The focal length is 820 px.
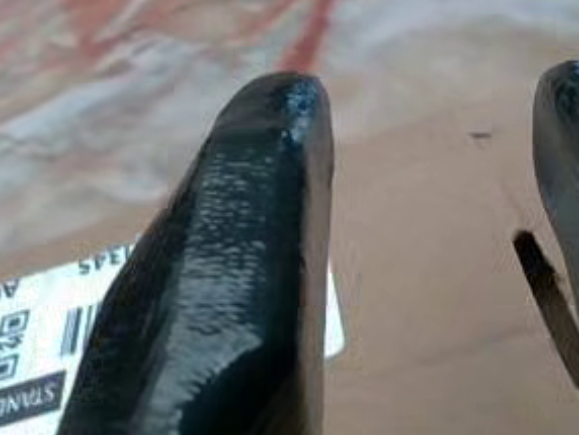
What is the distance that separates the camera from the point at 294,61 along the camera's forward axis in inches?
10.52

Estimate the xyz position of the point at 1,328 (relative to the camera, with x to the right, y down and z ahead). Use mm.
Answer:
(-68, 26, 201)

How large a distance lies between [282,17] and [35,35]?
0.126 m

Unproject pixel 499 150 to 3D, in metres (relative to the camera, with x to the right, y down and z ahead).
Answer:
(0.050, -0.016, 0.193)

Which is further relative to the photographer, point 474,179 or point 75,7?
point 75,7

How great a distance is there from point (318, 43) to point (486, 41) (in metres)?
0.060

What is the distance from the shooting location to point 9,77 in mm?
335

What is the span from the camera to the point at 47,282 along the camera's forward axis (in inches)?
8.33

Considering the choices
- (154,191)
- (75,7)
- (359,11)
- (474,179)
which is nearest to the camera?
(474,179)

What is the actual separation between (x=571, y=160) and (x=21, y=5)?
367mm

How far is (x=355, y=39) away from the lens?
0.265 m

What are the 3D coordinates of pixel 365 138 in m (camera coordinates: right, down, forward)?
(0.020, -0.021, 0.218)

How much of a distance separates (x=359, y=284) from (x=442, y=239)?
20 mm

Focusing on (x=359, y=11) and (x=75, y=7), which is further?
(x=75, y=7)

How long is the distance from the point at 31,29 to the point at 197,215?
1.089 feet

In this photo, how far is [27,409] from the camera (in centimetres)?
17.6

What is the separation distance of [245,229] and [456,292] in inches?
4.05

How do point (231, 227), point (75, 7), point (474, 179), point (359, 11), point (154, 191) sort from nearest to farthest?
point (231, 227) < point (474, 179) < point (154, 191) < point (359, 11) < point (75, 7)

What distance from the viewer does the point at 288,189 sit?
2.81 inches

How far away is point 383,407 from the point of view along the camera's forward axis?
147mm

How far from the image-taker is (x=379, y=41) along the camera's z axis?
259 millimetres

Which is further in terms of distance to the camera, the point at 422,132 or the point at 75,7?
the point at 75,7

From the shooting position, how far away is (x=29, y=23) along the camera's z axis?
0.377 m
